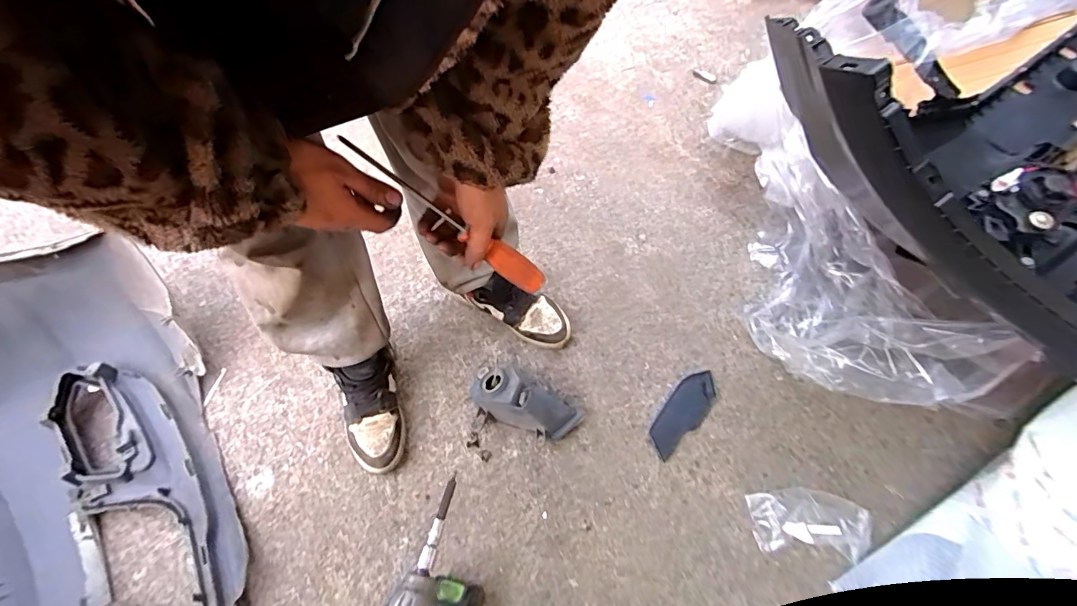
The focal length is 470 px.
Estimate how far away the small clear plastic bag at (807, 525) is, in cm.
75.2
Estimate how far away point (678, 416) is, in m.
0.857
